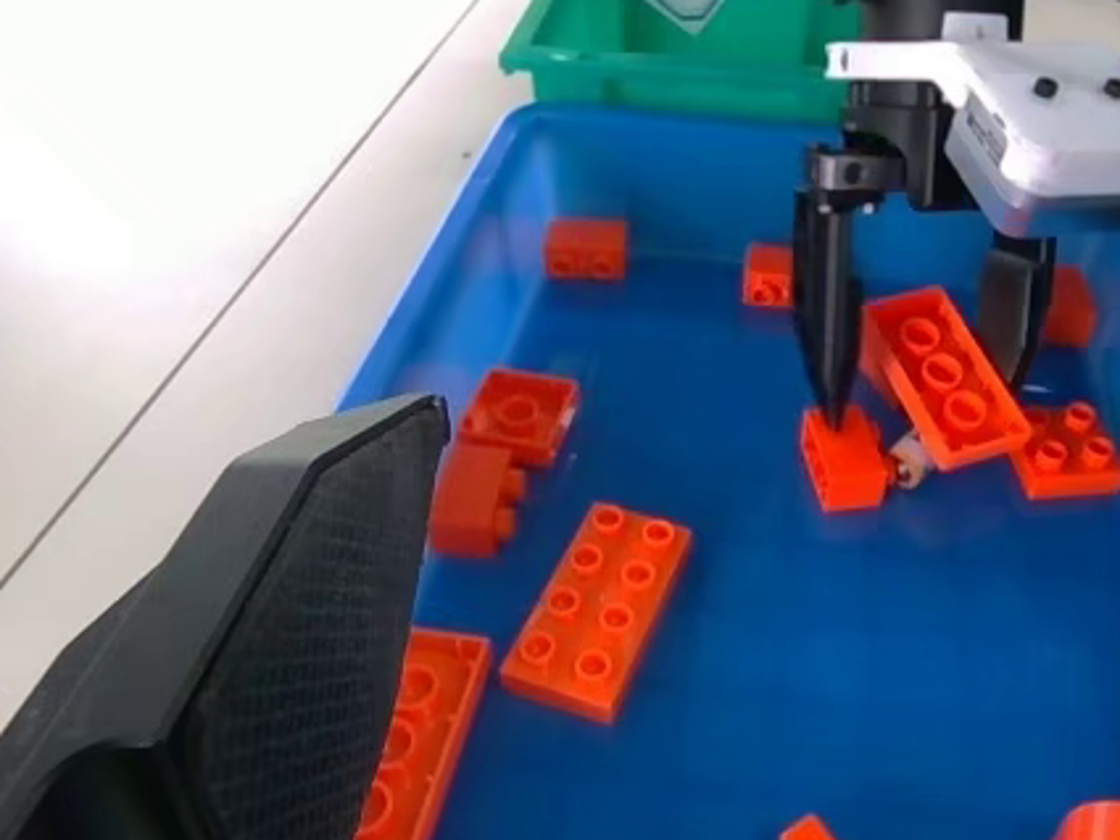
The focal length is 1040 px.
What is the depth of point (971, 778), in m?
0.244
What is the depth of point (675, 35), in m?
0.496
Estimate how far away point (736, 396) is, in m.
0.343
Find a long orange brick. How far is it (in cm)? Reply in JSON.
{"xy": [944, 375], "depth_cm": 31.5}
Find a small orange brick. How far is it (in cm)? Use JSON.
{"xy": [849, 464], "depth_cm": 30.1}
